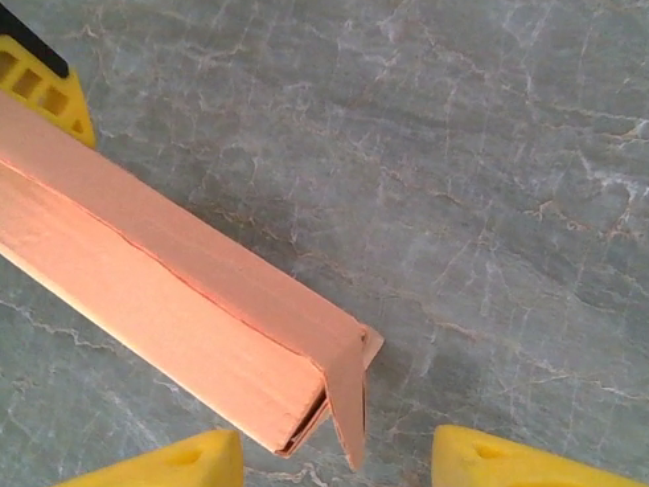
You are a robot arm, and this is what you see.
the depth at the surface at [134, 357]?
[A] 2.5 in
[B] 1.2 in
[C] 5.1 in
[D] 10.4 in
D
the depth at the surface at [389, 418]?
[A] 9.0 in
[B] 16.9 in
A
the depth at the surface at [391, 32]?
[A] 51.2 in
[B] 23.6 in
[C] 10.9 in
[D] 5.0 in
C
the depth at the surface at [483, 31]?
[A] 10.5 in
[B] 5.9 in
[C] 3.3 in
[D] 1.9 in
A
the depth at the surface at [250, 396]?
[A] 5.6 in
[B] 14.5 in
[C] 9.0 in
A
